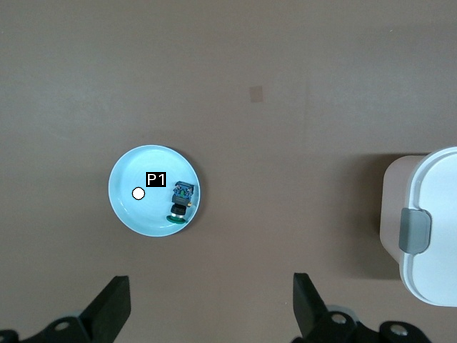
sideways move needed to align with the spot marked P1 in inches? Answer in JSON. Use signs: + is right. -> {"right_in": -7}
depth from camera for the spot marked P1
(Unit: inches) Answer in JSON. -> {"estimate_in": 22}
